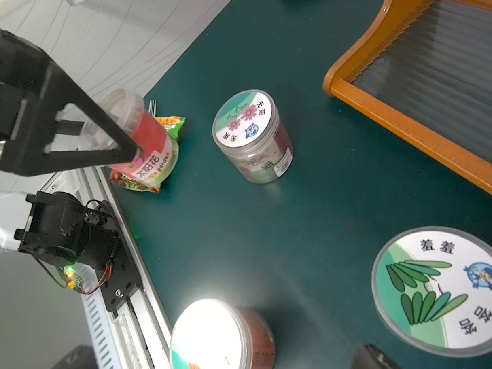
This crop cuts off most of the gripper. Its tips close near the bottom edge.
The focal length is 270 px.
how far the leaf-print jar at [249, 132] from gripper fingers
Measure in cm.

26.6

